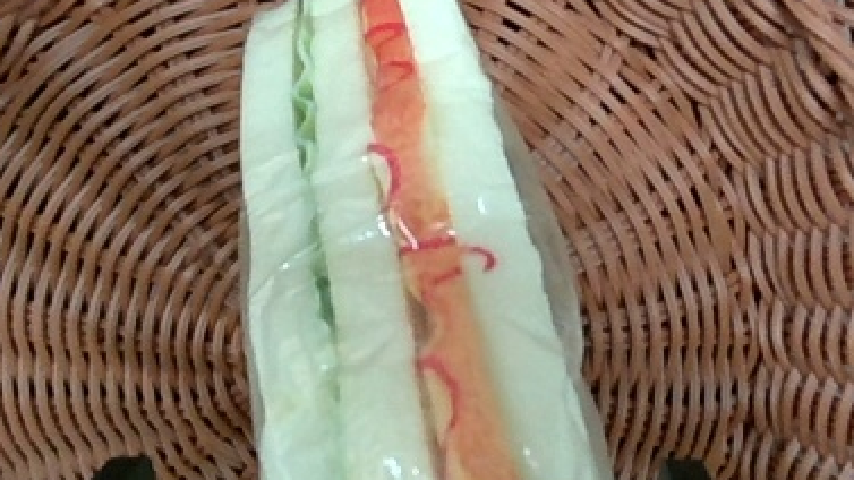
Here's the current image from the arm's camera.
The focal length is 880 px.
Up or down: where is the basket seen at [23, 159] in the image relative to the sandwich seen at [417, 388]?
up
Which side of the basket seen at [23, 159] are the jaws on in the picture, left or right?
right
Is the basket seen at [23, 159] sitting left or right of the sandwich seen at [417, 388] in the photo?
left
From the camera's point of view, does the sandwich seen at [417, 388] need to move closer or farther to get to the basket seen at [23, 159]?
farther
